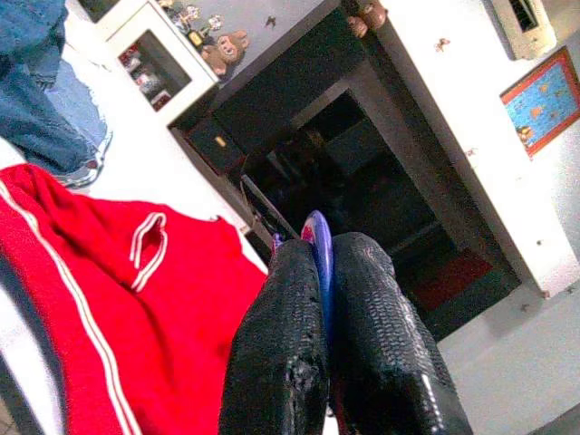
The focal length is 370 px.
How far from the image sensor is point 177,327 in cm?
33.3

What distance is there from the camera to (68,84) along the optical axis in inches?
23.03

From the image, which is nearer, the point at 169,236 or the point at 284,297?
the point at 284,297

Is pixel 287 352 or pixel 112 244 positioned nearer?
pixel 287 352

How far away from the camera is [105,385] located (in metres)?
0.229

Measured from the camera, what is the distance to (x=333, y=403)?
67mm

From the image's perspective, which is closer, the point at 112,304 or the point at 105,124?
the point at 112,304

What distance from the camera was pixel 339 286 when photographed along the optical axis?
0.073 meters

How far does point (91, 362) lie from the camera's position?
233mm

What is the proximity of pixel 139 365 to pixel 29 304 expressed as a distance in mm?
84

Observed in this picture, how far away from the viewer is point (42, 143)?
41.3 cm

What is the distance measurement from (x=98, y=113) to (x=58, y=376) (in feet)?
1.638

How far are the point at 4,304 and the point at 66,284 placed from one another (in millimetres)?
41

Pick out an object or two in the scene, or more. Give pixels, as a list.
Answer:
- hanger (317, 231)

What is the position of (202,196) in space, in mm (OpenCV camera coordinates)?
(-199, -39, 820)

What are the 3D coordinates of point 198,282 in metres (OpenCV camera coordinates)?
(-0.114, 0.084, 0.446)

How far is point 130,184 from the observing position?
1.776 feet

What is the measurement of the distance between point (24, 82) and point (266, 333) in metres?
0.532
